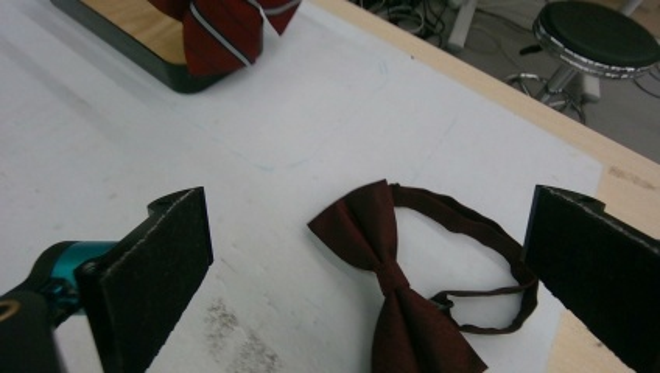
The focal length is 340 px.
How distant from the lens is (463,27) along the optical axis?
151.0cm

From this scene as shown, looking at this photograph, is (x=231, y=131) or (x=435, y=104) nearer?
(x=231, y=131)

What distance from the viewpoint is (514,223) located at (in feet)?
0.798

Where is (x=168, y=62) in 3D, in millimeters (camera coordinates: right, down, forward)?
(-117, -90, 246)

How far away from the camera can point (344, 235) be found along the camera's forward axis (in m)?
0.203

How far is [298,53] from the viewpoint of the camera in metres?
0.319

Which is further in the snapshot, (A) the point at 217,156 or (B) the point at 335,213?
(A) the point at 217,156

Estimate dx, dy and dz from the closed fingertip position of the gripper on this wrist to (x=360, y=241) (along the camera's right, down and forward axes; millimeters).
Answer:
(9, 26, 85)

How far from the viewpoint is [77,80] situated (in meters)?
0.264

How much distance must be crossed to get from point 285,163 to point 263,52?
131 mm

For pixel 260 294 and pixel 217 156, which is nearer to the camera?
pixel 260 294

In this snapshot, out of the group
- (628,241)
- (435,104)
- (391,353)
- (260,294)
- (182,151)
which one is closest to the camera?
(628,241)

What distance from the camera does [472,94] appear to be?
1.051 ft

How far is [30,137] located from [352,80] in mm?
247

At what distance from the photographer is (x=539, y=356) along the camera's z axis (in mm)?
195

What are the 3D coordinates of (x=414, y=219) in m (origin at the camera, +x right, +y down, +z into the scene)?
(0.059, 0.024, 0.234)

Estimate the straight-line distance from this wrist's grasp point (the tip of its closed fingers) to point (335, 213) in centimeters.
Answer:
10.0

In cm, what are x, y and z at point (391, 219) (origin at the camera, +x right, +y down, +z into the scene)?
(3.6, 2.0, 20.0)

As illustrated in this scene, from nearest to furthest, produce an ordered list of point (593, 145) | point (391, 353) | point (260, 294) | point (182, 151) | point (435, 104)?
1. point (391, 353)
2. point (260, 294)
3. point (182, 151)
4. point (435, 104)
5. point (593, 145)

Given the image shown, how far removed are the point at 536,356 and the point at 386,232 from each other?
0.113 metres

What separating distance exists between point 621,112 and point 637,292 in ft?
6.045

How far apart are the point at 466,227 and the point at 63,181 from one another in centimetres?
26.7

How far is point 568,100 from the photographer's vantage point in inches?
46.49

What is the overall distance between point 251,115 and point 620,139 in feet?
5.306

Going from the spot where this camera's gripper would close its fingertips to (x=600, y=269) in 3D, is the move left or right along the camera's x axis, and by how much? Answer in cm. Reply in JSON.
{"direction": "right", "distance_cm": 4.6}

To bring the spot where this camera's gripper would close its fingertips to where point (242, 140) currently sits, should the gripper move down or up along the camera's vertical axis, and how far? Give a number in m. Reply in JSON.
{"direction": "up", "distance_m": 0.040}

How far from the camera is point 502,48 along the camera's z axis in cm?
156.8
